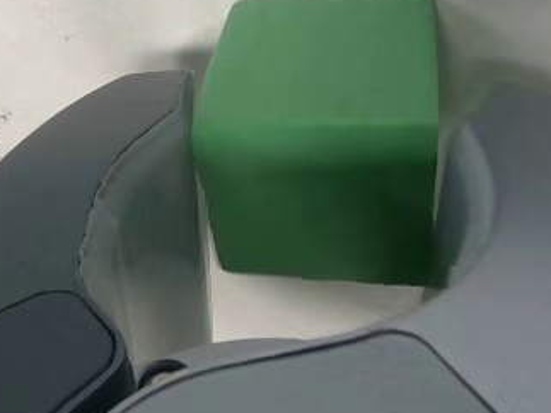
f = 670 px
Prompt: How far apart, point to point, are the spot at (x=415, y=248) and the spot at (x=9, y=89), in centimeters?
Response: 10.7

Prompt: How far apart, point to point, are the spot at (x=256, y=258) and the spot at (x=0, y=82), in centimeters?
Response: 8.5

Prompt: How far apart, point to point, are the spot at (x=379, y=84) and the spot at (x=28, y=357), in centimeters?
Response: 6.8

Prompt: is the spot at (x=415, y=248) closer than 7 centimeters to the camera
(yes/no)
Response: no

